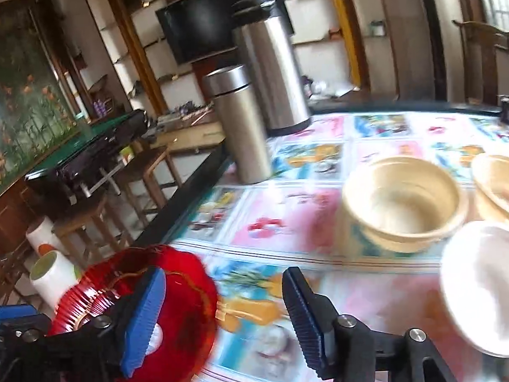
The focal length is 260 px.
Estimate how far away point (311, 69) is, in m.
2.030
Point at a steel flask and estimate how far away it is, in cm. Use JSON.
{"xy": [241, 125], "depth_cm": 36.5}
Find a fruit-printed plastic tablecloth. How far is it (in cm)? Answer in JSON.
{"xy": [278, 334], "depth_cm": 20.3}
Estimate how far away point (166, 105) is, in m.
2.904
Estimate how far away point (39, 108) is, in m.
2.340
